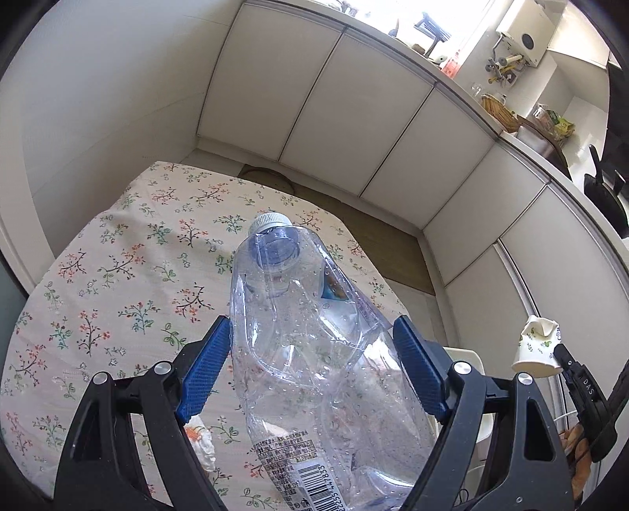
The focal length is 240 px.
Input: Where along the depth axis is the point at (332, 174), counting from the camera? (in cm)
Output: about 102.7 centimetres
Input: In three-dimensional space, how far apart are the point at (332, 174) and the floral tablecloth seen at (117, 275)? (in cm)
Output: about 93.6 centimetres
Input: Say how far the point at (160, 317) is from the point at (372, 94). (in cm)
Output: about 94.9 centimetres
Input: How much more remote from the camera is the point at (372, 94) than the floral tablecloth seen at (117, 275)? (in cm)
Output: about 50.2 centimetres
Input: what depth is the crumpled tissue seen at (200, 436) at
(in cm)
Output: about 18.6 centimetres
